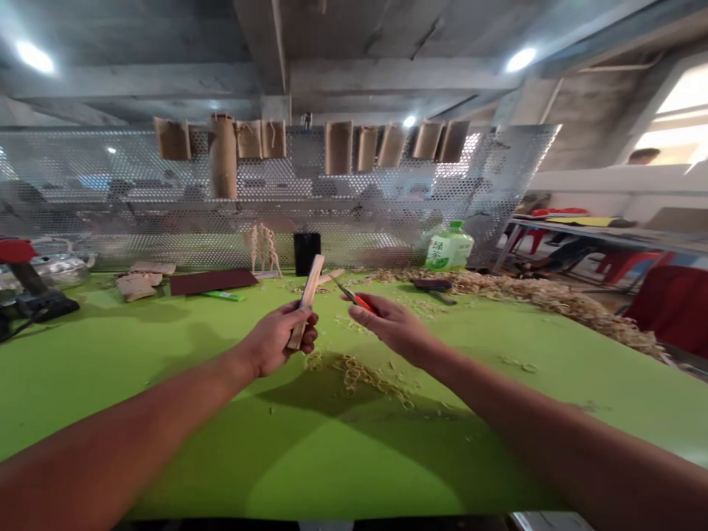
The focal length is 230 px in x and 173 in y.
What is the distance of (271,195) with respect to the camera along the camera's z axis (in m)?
4.563

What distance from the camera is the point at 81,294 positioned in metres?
0.450

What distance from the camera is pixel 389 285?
0.691 metres

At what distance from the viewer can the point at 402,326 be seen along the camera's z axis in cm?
29.5

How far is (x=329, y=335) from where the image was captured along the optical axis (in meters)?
0.427

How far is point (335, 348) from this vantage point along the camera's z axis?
1.306 feet

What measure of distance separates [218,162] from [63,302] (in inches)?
21.60

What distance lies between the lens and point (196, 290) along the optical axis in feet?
1.759

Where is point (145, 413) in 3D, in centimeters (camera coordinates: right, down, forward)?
(-19.2, 18.7, 17.4)

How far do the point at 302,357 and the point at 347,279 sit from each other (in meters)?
0.374

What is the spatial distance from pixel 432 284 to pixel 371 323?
0.410 meters

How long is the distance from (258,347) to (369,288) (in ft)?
1.443

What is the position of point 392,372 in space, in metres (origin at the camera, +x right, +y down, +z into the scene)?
(0.053, 0.206, 0.365)

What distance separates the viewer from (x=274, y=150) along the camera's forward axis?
0.542m

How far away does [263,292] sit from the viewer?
1.865ft

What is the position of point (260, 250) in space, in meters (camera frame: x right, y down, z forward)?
(-0.276, -0.059, 0.659)

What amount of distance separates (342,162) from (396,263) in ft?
1.485
